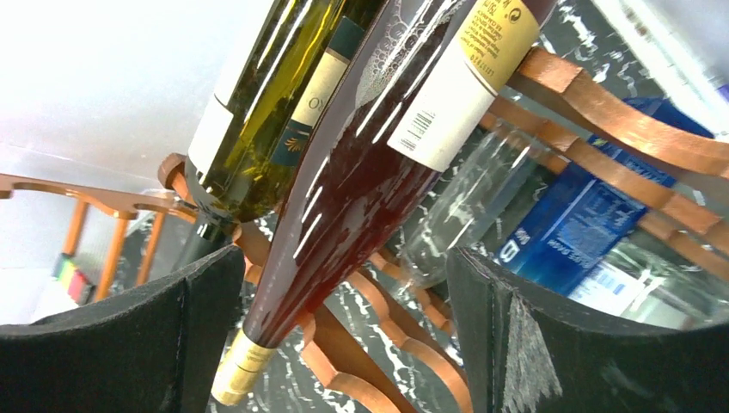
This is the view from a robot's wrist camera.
Question: Would the part of the wine rack at (692, 157) survive a crop that discards the left half of the image?
Answer: yes

Question: With the camera held level facing south, which way from centre lies the wine rack at (692, 157), east or west?
Answer: west

